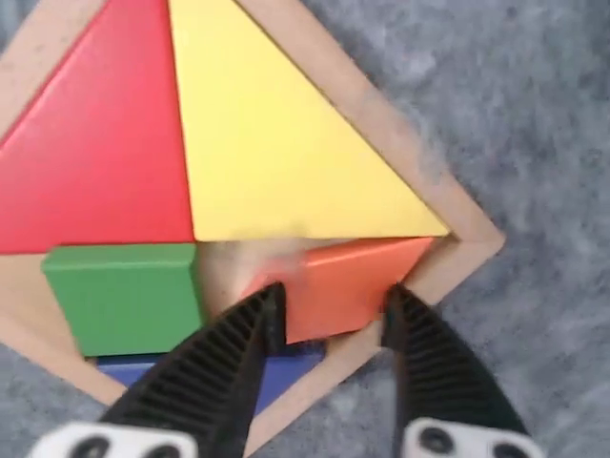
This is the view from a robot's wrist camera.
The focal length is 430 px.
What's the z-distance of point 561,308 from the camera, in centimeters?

The depth is 13.5 cm.

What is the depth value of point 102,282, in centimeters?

Looks like 11.5 cm.

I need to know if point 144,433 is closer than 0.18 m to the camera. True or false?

True

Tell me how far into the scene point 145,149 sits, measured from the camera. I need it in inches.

Close to 4.2 in.

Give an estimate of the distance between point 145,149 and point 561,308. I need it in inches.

Close to 5.1 in.

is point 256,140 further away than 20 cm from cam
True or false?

False

